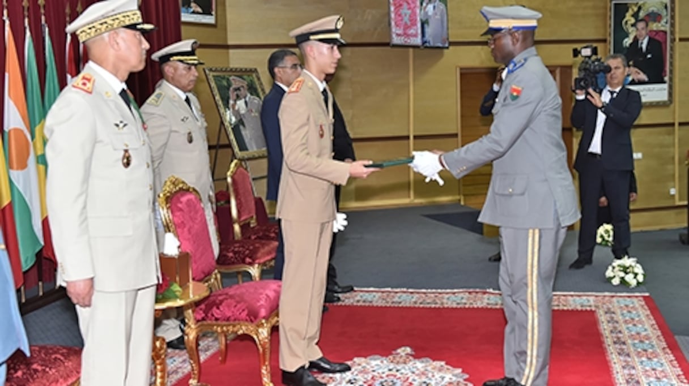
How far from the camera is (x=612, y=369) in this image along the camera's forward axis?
358 cm

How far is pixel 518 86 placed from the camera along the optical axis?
304 cm

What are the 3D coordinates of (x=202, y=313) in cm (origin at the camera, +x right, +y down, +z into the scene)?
(-64, 55, 335)

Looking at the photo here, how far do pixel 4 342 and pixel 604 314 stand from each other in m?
3.55

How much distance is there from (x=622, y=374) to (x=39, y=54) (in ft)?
13.7

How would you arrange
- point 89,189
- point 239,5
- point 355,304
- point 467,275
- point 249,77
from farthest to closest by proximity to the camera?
point 239,5 → point 249,77 → point 467,275 → point 355,304 → point 89,189

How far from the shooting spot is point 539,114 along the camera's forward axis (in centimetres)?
308

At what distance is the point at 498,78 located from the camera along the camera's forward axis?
552 cm

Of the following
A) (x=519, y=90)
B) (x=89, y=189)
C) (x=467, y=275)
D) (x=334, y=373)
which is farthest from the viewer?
(x=467, y=275)

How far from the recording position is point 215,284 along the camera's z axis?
3.87 meters

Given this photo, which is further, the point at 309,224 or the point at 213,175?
the point at 213,175

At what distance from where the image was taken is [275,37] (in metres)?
8.65

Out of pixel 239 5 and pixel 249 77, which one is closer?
pixel 249 77

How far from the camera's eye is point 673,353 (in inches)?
149

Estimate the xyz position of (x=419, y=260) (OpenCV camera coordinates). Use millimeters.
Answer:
(650, 586, 6395)

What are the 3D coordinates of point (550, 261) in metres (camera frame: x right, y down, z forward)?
(0.87, 0.29, 3.12)

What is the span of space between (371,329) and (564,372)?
1200 mm

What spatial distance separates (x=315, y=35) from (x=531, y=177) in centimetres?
112

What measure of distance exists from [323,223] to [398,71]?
6.25m

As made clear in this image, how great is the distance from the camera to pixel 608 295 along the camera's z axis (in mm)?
4984

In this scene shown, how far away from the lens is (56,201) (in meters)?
2.25

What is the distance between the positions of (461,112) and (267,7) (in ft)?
9.86

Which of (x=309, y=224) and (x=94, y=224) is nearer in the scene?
(x=94, y=224)
